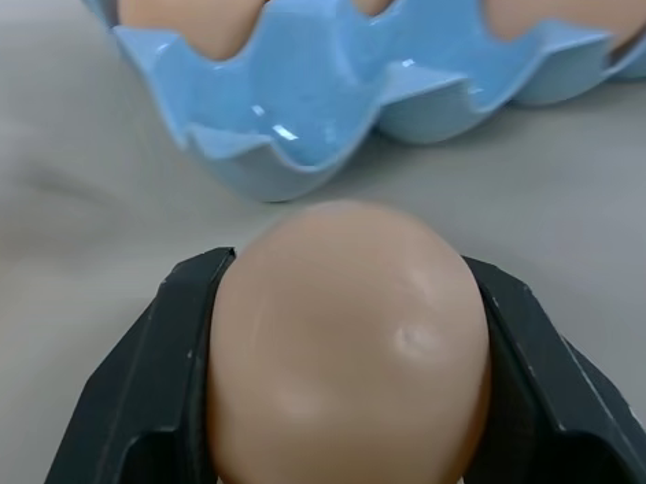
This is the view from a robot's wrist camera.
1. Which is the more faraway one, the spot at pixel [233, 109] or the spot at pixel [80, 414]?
the spot at pixel [233, 109]
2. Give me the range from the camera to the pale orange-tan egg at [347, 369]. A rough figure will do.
approximately 0.06 m
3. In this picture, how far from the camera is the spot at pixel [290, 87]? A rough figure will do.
approximately 0.14 m
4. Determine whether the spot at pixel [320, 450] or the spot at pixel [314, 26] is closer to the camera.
the spot at pixel [320, 450]
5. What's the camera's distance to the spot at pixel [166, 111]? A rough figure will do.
approximately 0.12 m
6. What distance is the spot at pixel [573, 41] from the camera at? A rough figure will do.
approximately 0.13 m
